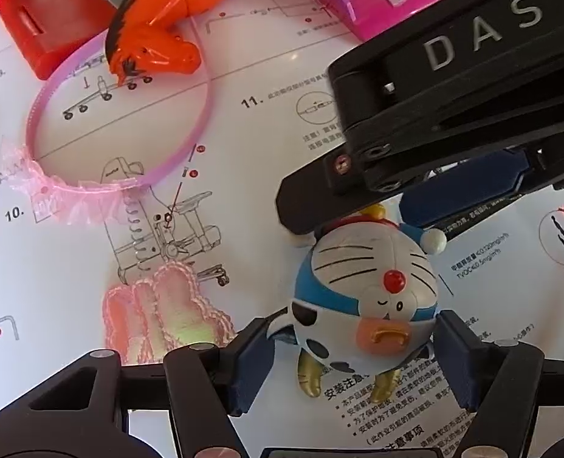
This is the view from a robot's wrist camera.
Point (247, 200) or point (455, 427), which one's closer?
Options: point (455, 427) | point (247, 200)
point (455, 427)
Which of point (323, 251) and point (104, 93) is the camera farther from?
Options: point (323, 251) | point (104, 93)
point (104, 93)
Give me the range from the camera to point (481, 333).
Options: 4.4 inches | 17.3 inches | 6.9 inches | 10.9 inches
6.9 inches
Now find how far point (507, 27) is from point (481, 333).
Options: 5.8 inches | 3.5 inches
5.8 inches
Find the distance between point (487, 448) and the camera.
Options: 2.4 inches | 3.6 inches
2.4 inches
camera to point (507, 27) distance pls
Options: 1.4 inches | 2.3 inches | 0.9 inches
2.3 inches
